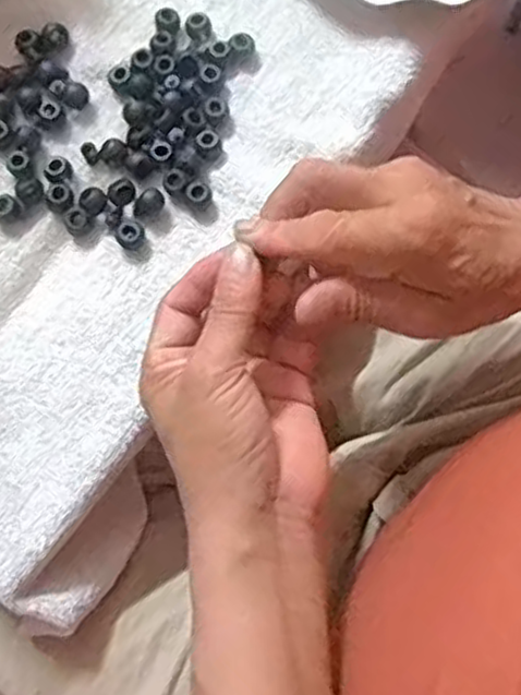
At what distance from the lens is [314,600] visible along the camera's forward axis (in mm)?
345

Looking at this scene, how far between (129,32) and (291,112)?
0.365ft

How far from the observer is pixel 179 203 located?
440mm

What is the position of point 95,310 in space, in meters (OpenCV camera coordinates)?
(-0.088, -0.020, 0.429)

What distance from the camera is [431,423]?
45.8cm

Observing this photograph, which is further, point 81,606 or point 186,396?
point 81,606

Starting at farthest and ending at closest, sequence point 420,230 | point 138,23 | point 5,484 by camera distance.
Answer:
point 138,23, point 5,484, point 420,230

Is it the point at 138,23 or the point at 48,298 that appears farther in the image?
the point at 138,23

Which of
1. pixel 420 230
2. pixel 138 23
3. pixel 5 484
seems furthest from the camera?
pixel 138 23

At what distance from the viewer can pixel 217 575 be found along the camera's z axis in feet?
1.101

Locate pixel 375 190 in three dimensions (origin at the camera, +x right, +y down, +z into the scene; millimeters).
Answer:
(51, -69, 353)

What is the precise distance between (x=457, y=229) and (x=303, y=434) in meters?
0.115

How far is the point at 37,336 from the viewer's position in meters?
0.424

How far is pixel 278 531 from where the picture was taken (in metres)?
0.342

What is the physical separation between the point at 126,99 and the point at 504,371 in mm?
266

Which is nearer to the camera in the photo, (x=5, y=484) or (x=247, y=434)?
(x=247, y=434)

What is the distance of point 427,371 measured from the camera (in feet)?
1.594

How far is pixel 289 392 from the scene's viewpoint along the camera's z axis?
0.392 meters

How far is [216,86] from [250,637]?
296 millimetres

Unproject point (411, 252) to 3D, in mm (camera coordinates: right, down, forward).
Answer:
(64, -40, 339)

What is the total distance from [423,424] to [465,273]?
134 millimetres

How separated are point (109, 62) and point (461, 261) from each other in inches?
9.89

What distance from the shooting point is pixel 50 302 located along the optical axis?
1.409ft
